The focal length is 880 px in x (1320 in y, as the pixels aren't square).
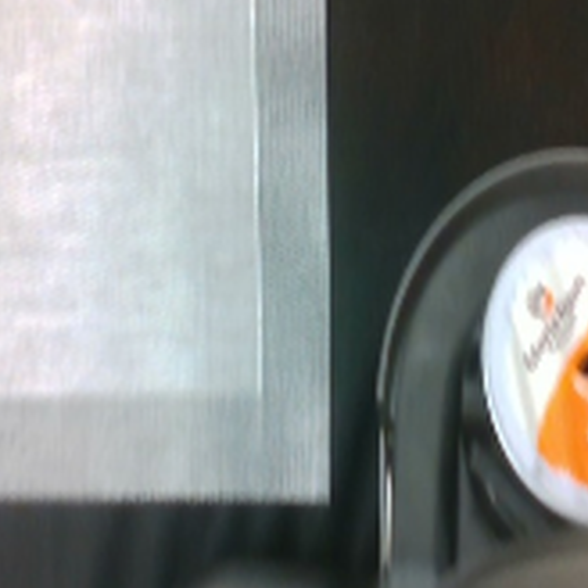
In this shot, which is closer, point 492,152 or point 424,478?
point 424,478

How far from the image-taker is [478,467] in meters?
0.216

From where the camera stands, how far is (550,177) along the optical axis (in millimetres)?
244

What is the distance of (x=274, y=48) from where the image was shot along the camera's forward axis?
511 millimetres

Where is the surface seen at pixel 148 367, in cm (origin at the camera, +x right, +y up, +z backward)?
(-8.7, -3.0, -53.4)

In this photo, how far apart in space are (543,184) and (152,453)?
0.341m

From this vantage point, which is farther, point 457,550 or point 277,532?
point 277,532

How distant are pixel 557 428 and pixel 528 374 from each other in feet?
0.036

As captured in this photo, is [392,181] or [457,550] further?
[392,181]

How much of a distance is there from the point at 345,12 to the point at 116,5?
0.137m

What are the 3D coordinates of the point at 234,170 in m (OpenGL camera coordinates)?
(-0.035, 0.049, -0.519)

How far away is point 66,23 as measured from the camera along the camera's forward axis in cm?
53.6

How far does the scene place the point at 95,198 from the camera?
537 millimetres

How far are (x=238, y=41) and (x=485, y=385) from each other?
0.335m

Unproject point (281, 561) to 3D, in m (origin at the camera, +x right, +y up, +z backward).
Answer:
(-0.007, -0.103, -0.508)

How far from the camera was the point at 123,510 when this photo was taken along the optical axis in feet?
1.772

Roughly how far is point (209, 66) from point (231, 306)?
0.095 m

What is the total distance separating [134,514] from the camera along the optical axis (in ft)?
1.767

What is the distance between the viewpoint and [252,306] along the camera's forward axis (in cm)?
52.0

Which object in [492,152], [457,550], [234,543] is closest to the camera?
[457,550]

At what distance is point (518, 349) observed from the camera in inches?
8.24

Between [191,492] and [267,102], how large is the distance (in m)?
0.162

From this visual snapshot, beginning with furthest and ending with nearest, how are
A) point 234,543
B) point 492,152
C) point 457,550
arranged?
1. point 234,543
2. point 492,152
3. point 457,550
